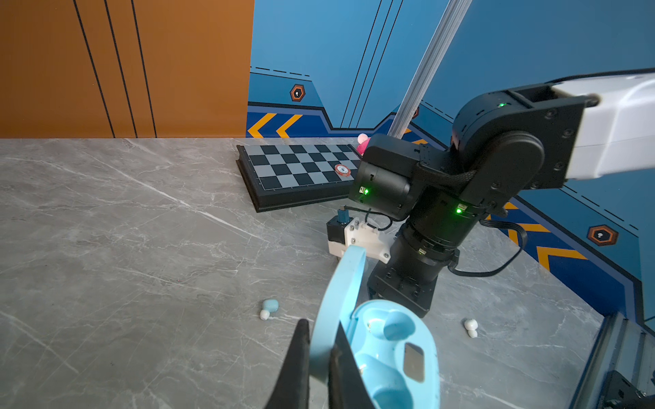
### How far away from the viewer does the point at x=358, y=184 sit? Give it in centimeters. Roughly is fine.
23 cm

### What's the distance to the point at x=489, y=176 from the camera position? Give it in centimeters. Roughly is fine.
17 cm

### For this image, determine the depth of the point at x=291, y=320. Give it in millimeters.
306 mm

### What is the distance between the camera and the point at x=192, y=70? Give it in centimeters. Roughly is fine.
48 cm

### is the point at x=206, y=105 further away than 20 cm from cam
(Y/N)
Y

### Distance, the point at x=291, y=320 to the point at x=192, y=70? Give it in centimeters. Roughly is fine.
50 cm

